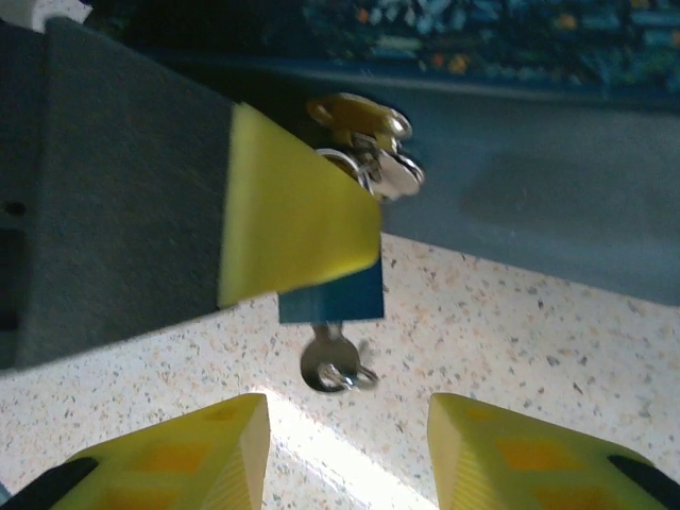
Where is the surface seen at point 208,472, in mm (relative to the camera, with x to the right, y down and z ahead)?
(-20, 32, 61)

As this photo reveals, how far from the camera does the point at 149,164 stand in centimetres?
6.8

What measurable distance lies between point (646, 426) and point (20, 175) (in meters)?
0.186

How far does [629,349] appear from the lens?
0.144 m

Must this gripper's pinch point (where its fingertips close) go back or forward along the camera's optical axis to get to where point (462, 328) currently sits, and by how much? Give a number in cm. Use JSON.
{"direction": "forward", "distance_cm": 7.3}

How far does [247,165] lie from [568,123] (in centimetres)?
5.2

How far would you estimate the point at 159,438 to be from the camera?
72 mm

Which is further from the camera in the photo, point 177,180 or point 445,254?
point 445,254

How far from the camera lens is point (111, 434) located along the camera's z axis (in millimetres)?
234

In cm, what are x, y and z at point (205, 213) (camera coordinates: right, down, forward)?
(-2.3, -0.8, 6.9)

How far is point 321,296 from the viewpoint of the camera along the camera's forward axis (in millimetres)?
92

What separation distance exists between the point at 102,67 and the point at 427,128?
58mm

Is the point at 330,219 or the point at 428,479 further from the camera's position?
the point at 428,479

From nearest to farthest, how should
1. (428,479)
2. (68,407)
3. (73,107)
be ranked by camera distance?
(73,107)
(428,479)
(68,407)

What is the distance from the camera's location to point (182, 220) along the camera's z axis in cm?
6.9

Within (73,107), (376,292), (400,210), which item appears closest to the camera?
(73,107)

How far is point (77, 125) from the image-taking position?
67mm

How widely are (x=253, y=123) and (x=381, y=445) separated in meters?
0.148

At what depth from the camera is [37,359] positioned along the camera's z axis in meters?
0.068

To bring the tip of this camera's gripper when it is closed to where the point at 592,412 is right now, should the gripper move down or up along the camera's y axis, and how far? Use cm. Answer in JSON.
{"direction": "down", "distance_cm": 2.0}

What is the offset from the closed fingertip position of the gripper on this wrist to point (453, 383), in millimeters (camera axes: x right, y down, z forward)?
(43, 15, 72)

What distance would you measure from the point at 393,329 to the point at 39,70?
14.4cm

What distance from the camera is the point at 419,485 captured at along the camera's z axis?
0.166 meters

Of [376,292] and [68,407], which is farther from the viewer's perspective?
[68,407]

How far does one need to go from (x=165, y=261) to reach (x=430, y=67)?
5.5 centimetres

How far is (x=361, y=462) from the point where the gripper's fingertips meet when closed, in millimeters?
98

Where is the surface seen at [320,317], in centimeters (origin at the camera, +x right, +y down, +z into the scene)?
(-0.5, 1.3, 9.2)
